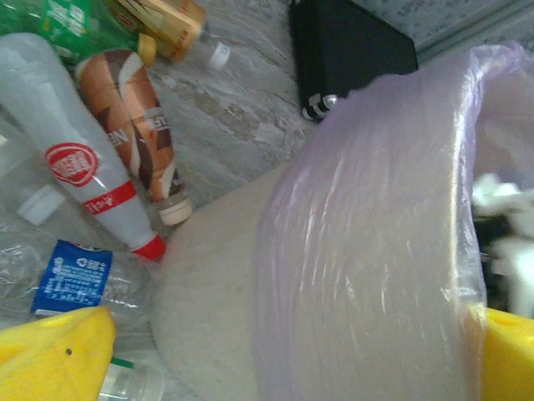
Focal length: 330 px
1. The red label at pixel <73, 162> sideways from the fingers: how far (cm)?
16.0 centimeters to the left
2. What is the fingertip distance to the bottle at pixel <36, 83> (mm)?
266 millimeters
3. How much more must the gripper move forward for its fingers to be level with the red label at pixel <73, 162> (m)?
0.173 meters
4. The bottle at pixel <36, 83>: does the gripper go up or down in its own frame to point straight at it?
up
